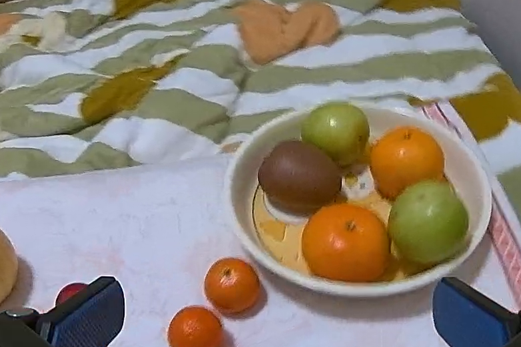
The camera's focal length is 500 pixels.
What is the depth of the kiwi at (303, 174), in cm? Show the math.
Actual size ≈ 5.3 cm
Edges: (276, 205), (323, 152)
Apparent size = √((323 - 276)² + (205 - 152)²) = 71 px
Distance from the camera = focal length × actual size / apparent size = 500 × 5.3 / 71 = 37.3 cm
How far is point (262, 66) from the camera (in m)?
0.911
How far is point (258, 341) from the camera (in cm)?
30.9
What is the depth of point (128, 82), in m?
0.834
